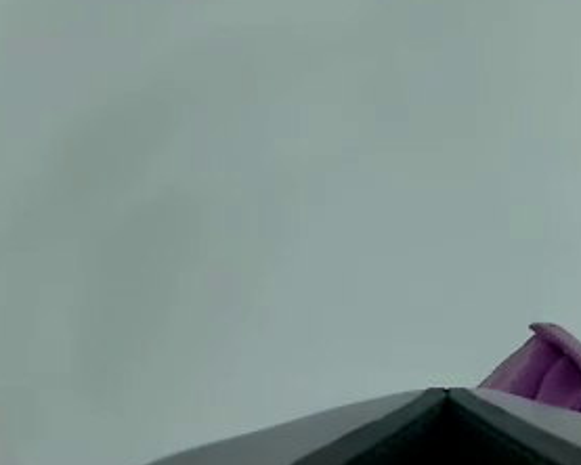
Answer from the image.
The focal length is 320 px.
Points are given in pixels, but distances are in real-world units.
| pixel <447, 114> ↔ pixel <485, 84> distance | 7.0 centimetres |
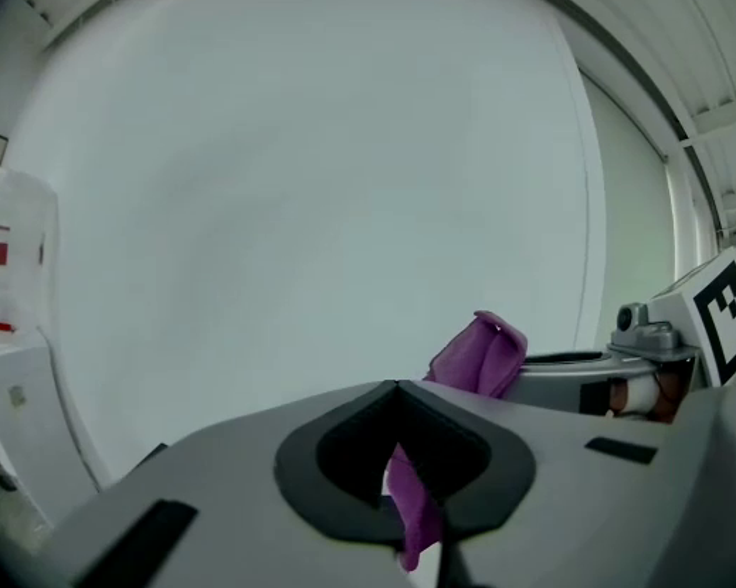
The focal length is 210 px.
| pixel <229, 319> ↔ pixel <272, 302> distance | 8.8 centimetres |
